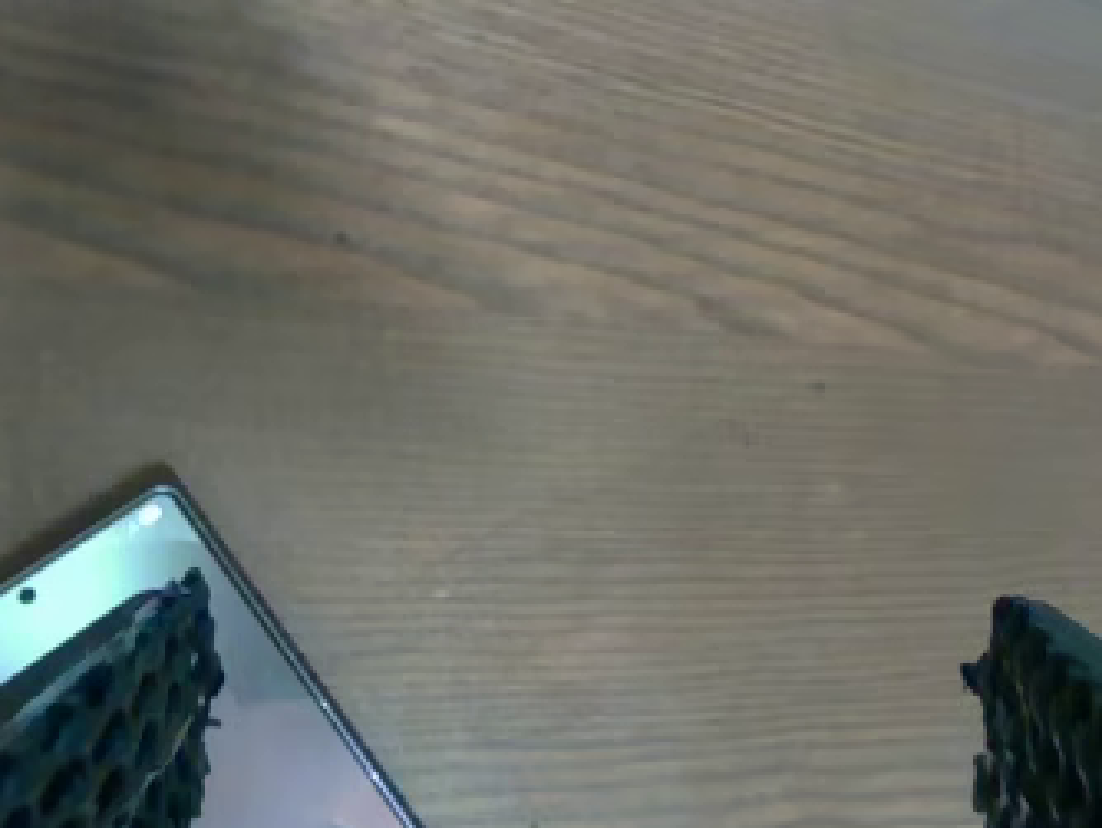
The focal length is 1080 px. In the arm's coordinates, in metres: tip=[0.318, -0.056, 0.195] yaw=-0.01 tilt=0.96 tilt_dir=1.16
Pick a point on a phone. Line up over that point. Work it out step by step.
Phone: pixel (301, 799)
Where the gripper would land: (213, 700)
Gap right in the image ~ 0.024 m
Gap up in the image ~ -0.023 m
Image right, in the arm's axes = (cos(yaw), sin(yaw)) = (cos(-0.01), sin(-0.01)) = (1.000, -0.010)
Image up, in the arm's axes = (-sin(yaw), cos(yaw)) = (0.010, 1.000)
Move = gap right * image right + gap up * image up = 0.024 * (1.000, -0.010) + (-0.023) * (0.010, 1.000) = (0.024, -0.023) m
New position = tip + move = (0.318, -0.056) + (0.024, -0.023) = (0.342, -0.079) m
Length of the move = sqrt(0.024**2 + (-0.023)**2) = 0.033 m
Lined up already (within 0.02 m)? 0.033 >= 0.02, so no
